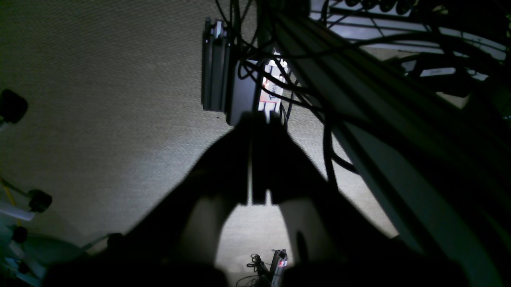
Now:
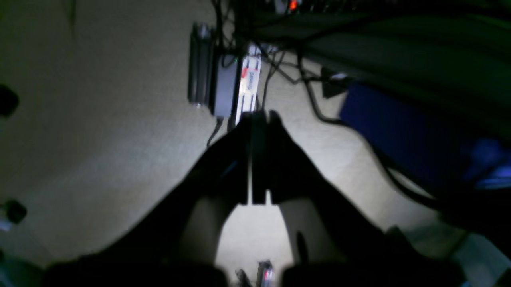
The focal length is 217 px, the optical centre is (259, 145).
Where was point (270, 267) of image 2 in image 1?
[284, 256]
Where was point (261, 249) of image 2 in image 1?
[276, 240]
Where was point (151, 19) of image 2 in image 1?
[156, 14]
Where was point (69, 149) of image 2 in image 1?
[86, 149]
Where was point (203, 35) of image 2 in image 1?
[217, 33]
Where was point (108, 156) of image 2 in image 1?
[123, 156]
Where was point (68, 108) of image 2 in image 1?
[79, 111]
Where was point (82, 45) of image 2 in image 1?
[82, 46]
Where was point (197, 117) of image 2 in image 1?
[212, 123]
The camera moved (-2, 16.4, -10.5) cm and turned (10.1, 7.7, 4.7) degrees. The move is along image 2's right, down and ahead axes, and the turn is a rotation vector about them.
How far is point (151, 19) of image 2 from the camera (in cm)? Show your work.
Match in image 1: (156, 14)
Lens distortion: small
Without the rotation = (156, 14) rotated by (-10.1, -7.7, -4.7) degrees = (119, 64)
Disparity in y = 64 - 19 = 45 px
Pixels from centre = 64 - 145 = -81 px
Depth = (focal length × move down - pixels from centre × move ahead) / disparity = (217 × 16.4 - (-81) × (-10.5)) / 45 = (3558.8 - 850.5) / 45 = 2708.3 / 45 = 60.2 cm
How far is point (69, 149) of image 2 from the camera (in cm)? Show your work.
Match in image 1: (86, 149)
Lens distortion: small
Without the rotation = (86, 149) rotated by (-10.1, -7.7, -4.7) degrees = (29, 209)
Disparity in y = 209 - 149 = 60 px
Pixels from centre = 209 - 145 = 64 px
Depth = (focal length × move down - pixels from centre × move ahead) / disparity = (217 × 16.4 - 64 × (-10.5)) / 60 = (3558.8 - (-672)) / 60 = 4230.8 / 60 = 70.5 cm
